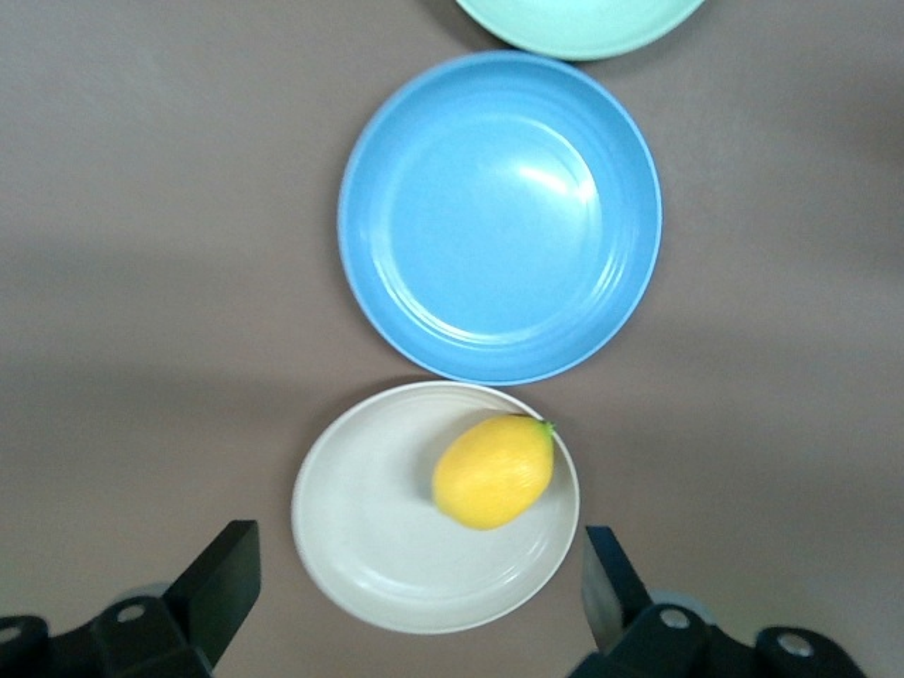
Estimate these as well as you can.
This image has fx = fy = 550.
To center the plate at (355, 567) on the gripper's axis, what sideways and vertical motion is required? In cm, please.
The gripper should go 6.2 centimetres to the left and 11.6 centimetres down.
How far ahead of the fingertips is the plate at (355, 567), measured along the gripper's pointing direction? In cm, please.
About 21.6 centimetres along the axis.
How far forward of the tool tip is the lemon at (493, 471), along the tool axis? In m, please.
0.165 metres forward.
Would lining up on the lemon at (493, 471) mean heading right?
Yes
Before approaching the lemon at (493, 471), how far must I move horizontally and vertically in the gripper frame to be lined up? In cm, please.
Aligning the claw with the lemon at (493, 471) in the gripper frame takes 3.3 centimetres to the right and 2.9 centimetres down.
